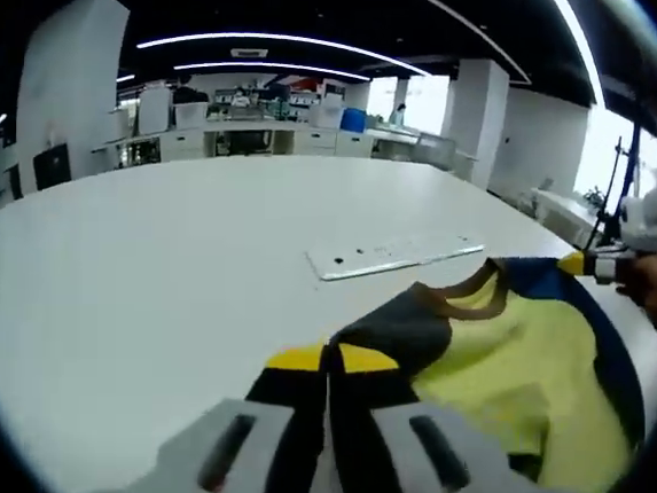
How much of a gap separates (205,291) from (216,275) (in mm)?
25

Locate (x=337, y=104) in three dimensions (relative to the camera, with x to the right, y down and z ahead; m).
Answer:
(0.091, -1.395, 2.095)

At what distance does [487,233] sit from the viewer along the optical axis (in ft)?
1.331

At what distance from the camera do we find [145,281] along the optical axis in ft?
0.639

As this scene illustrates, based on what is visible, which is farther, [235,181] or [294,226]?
[235,181]

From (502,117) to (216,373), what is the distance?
513.5 centimetres

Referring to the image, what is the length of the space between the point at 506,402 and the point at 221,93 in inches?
257.82

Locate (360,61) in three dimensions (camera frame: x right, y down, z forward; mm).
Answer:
(881, -5040, 5136)

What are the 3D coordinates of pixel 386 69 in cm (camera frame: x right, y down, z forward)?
(162.5, -489.1, 523.5)

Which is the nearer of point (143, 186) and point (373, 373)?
point (373, 373)

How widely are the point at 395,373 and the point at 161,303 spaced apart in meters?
0.202

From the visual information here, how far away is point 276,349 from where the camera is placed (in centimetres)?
16.4

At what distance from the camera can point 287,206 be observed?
0.384 metres

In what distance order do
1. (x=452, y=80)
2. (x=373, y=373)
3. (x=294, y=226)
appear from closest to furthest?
1. (x=373, y=373)
2. (x=294, y=226)
3. (x=452, y=80)

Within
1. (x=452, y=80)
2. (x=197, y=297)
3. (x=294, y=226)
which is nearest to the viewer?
(x=197, y=297)

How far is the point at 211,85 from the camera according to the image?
4.921 metres

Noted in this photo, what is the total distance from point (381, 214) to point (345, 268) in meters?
0.176

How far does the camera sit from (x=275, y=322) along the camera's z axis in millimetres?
186

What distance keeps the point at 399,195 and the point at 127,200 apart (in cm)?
58.4

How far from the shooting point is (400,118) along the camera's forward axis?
5.377 m

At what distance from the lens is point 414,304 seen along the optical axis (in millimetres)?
187

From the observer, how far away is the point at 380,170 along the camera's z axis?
720 mm
